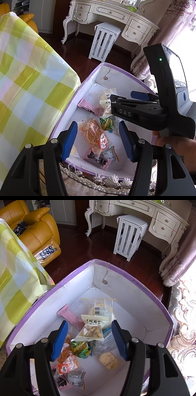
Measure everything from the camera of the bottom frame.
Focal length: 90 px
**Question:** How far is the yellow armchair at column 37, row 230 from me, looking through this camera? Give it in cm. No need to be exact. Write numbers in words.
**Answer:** Fifty-six centimetres

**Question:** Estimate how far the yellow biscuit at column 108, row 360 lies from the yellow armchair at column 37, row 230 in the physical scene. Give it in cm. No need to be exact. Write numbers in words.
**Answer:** One hundred six centimetres

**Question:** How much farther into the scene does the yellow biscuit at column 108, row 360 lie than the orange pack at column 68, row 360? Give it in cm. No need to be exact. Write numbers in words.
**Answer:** Three centimetres

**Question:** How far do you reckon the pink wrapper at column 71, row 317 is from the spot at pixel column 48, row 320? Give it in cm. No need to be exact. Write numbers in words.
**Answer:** Six centimetres

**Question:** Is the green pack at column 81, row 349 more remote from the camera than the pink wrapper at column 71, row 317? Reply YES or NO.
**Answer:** NO

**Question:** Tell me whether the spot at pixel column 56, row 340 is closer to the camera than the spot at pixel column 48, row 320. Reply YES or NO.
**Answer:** YES

